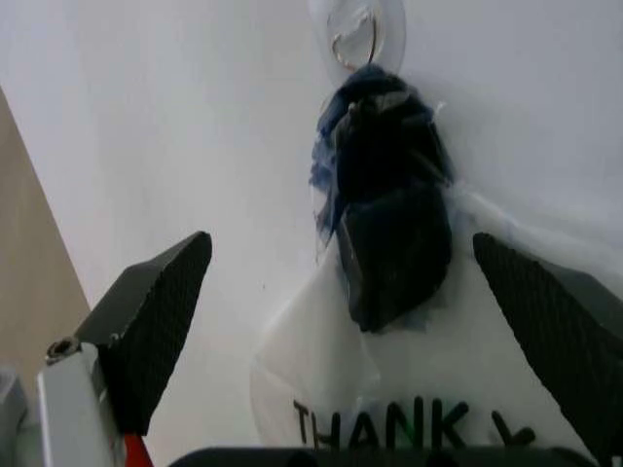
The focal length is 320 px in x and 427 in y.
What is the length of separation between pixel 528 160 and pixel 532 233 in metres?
0.020

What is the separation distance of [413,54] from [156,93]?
0.761ft

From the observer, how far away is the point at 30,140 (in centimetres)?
67.2

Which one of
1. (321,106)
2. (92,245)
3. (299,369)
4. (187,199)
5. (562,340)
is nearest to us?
(562,340)

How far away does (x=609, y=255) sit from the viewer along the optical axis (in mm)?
101

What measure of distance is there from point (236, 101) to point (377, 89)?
109 mm

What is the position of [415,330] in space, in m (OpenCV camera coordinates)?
(0.049, 0.031, 0.141)

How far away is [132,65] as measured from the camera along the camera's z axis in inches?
11.33

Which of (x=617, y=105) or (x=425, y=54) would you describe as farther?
(x=425, y=54)

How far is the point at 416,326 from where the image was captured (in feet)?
0.462

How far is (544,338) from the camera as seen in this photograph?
0.277ft

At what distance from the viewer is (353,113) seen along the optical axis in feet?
0.428

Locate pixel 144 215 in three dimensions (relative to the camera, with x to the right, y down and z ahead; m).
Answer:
(-0.191, -0.019, 0.369)

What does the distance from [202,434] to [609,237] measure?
47.3 cm

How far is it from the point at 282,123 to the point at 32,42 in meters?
0.516

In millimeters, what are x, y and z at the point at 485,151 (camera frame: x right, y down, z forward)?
(67, -24, 118)

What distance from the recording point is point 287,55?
0.552ft

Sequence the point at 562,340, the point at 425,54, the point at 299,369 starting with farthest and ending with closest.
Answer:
the point at 299,369 > the point at 425,54 > the point at 562,340

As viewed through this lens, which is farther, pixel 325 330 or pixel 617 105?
pixel 325 330

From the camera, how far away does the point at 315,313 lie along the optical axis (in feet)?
0.603

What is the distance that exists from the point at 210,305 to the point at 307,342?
0.157m

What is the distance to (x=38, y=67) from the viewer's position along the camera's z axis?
1.595ft
